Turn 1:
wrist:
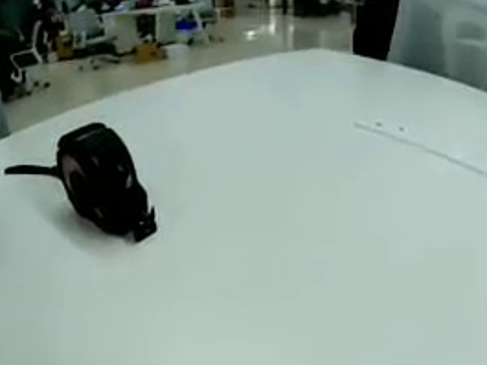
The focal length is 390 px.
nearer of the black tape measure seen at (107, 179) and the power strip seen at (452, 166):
black tape measure
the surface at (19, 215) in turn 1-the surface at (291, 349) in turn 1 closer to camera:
surface at (291, 349) in turn 1
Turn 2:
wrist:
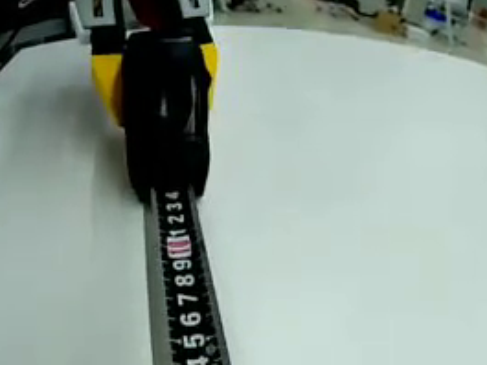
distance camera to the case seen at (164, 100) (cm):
20.2
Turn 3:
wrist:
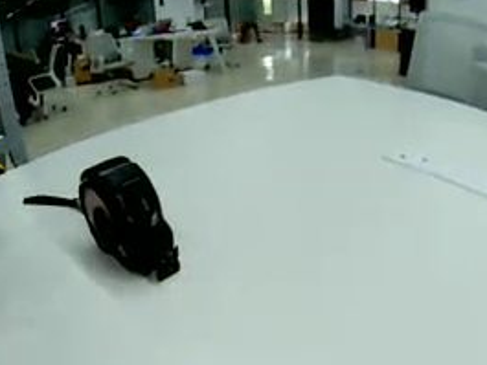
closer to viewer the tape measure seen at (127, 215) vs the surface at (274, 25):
tape measure seen at (127, 215)
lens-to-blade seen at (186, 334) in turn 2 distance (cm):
13.6
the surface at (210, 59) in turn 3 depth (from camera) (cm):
478.3
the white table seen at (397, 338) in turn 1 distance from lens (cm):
21.6
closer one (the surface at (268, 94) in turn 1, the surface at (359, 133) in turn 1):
surface at (359, 133) in turn 1
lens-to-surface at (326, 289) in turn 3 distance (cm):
27.8
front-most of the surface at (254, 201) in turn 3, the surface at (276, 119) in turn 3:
surface at (254, 201) in turn 3
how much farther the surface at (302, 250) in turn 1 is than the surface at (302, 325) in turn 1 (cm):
6.2
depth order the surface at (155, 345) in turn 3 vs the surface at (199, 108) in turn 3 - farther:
surface at (199, 108) in turn 3
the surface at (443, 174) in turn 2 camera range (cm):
25.7
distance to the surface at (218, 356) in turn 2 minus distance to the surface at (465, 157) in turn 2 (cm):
-15.5
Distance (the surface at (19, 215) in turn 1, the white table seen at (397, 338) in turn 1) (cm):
36.5
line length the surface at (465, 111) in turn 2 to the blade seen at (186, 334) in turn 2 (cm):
37.2
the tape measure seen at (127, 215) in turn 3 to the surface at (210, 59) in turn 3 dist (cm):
477.0
